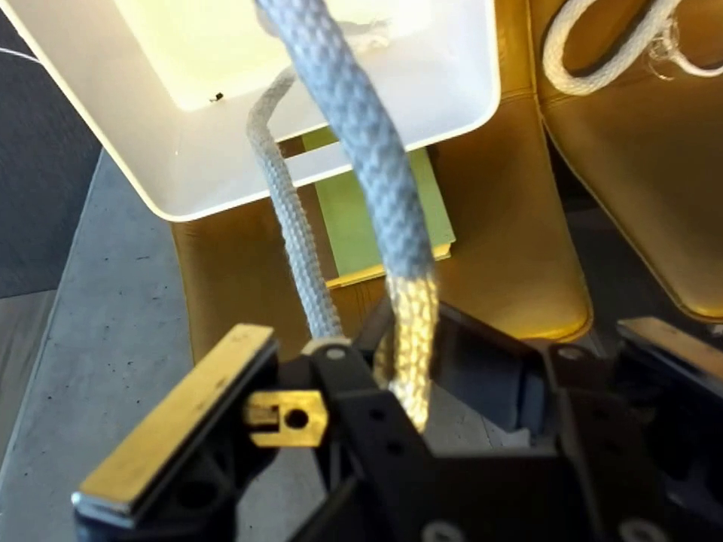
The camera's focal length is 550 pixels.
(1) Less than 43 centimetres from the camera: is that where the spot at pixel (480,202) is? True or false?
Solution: False.
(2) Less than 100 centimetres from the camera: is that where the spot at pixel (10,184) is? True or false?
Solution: False.
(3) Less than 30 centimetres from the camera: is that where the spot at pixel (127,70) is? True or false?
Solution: False.
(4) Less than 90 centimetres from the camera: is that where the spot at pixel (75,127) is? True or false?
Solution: False.
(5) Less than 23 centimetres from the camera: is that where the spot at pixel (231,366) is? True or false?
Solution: True.
